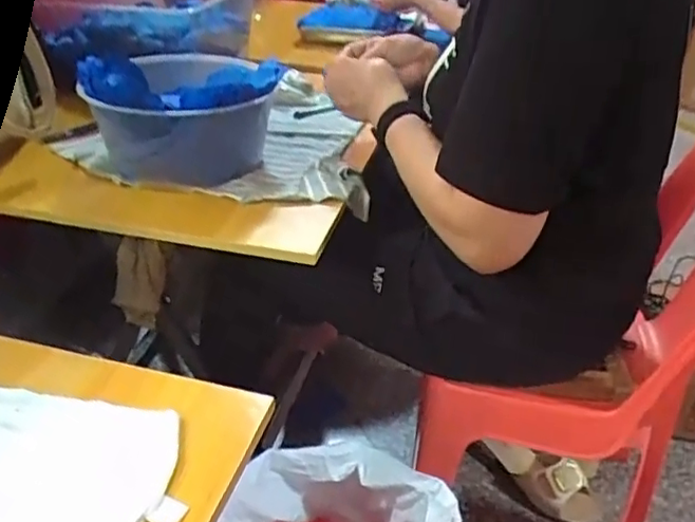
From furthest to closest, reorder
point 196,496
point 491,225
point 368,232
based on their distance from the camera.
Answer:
point 368,232 > point 491,225 > point 196,496

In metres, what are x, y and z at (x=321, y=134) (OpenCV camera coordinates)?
(-0.037, -0.179, 0.901)

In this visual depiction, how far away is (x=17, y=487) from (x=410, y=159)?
0.472 m

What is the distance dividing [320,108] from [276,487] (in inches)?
21.85

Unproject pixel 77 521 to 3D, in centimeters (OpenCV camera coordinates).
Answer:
(-17.7, 17.0, 41.6)

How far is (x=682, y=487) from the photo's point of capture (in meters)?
1.059

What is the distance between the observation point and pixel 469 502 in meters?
1.018

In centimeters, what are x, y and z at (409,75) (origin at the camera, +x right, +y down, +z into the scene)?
(8.2, -24.5, 84.0)

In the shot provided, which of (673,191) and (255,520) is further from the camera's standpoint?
(673,191)

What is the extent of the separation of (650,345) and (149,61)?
0.821 meters

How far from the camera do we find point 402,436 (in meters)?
1.141

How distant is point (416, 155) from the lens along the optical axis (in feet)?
2.231

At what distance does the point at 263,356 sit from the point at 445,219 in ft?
1.602

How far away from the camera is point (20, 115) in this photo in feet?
2.775

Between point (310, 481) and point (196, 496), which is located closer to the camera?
point (196, 496)

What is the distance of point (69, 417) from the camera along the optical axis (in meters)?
0.490

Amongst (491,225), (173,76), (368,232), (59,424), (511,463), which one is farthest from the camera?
(511,463)

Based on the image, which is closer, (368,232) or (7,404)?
(7,404)

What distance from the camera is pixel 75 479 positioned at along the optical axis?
17.46 inches

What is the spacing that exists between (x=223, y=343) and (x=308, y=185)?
359mm

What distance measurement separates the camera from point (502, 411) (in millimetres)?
782

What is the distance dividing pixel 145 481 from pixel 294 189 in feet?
1.234

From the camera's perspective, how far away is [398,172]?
2.344ft
